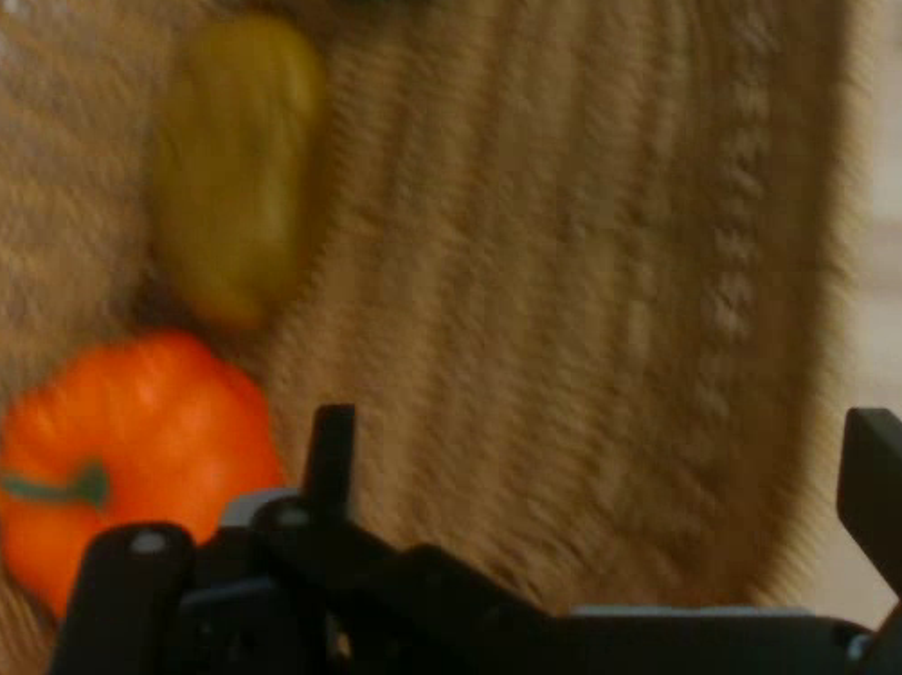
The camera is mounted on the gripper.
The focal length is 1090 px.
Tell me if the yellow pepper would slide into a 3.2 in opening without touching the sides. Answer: Yes
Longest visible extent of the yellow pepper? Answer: Roughly 3.7 in
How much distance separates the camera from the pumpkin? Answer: Roughly 11.7 in
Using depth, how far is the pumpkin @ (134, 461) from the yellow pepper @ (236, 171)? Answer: Roughly 3.3 in
